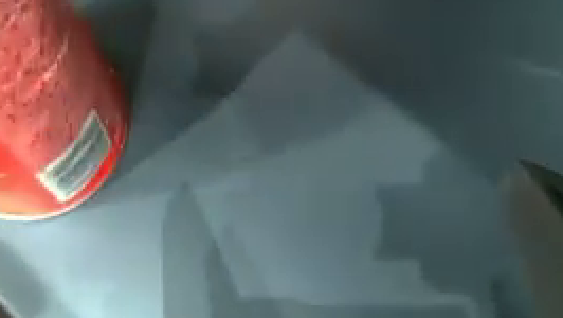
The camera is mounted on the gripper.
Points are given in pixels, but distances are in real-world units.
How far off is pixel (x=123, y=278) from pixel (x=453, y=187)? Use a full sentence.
The actual distance between pixel (x=453, y=187) and pixel (x=123, y=278) is close to 11.3 cm.

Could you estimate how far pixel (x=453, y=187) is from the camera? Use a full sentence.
In this image, the depth of pixel (x=453, y=187) is roughly 23.9 cm.

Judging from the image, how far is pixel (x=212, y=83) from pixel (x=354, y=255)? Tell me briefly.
Pixel (x=212, y=83) and pixel (x=354, y=255) are 7.8 cm apart.

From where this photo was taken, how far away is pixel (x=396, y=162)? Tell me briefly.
The scene depth at pixel (x=396, y=162) is 24.1 cm.

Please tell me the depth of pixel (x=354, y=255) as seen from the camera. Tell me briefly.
Along the camera's viewing axis, pixel (x=354, y=255) is 22.9 cm out.

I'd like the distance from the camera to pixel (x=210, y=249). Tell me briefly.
The scene depth at pixel (x=210, y=249) is 22.7 cm.

